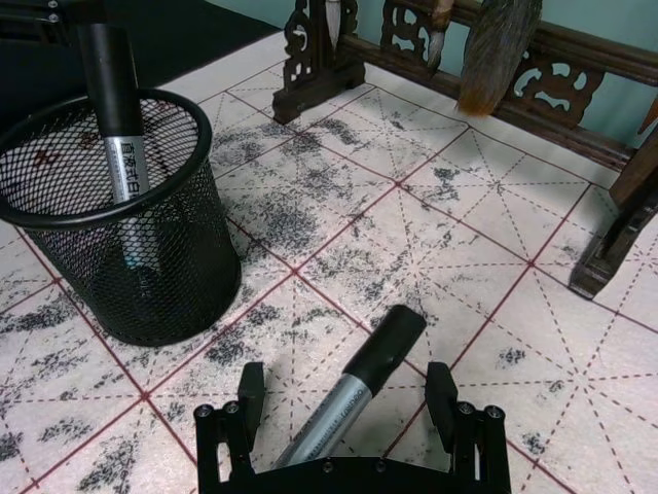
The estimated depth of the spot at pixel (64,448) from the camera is 17.8 centimetres.
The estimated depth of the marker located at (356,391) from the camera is 18.0 centimetres.
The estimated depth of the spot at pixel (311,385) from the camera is 19.7 centimetres.
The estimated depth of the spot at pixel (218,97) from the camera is 36.8 centimetres.
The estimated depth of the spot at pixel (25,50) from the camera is 41.4 centimetres.
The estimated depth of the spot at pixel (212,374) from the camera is 20.1 centimetres.
